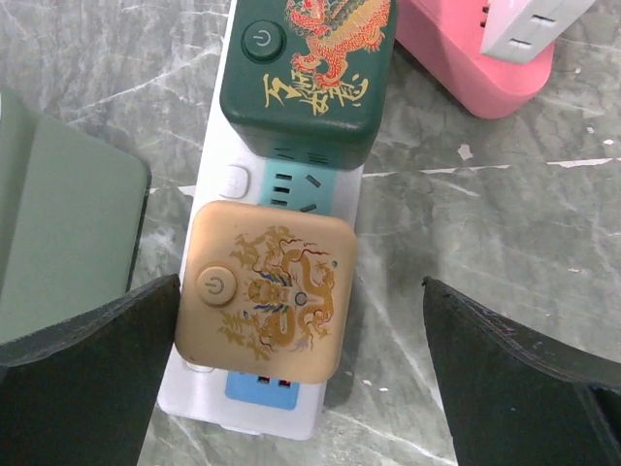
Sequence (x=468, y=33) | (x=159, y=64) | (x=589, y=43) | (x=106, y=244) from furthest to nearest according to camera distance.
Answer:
(x=159, y=64) → (x=106, y=244) → (x=589, y=43) → (x=468, y=33)

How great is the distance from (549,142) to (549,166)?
0.012 metres

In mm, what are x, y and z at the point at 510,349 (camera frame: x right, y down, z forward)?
(40, 24, 83)

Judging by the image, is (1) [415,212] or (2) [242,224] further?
(1) [415,212]

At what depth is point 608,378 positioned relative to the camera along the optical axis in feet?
0.213

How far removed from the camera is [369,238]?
0.222 meters

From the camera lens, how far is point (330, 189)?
19.6 cm

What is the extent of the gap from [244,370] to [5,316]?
0.134 metres

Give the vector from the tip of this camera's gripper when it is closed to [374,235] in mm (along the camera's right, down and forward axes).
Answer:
(37, -17, 71)

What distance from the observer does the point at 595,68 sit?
0.615 ft

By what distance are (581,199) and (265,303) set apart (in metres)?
0.148

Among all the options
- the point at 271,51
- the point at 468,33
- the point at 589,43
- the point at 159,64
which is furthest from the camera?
the point at 159,64

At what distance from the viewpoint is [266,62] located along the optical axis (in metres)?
0.142

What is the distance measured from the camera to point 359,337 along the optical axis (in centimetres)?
21.8

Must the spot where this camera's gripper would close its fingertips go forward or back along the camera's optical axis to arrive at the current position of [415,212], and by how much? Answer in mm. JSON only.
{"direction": "forward", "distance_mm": 64}

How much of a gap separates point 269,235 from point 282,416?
10.1 cm

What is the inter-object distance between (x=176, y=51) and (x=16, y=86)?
17.0 cm

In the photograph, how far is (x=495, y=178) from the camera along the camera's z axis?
0.200m

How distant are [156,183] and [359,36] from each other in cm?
19.0

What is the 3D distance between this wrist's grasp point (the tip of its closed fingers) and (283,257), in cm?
1.3

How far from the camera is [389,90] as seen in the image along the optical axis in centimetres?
22.5

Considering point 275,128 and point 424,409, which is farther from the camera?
point 424,409

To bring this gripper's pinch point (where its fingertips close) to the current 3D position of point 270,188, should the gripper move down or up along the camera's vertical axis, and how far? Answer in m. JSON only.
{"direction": "up", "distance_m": 0.039}

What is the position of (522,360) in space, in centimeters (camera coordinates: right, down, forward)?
(4.0, 2.4, 7.8)

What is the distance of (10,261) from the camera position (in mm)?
195

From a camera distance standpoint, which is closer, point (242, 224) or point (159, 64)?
point (242, 224)

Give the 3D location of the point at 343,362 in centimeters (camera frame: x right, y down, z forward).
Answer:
(1.8, 6.8, 22.0)
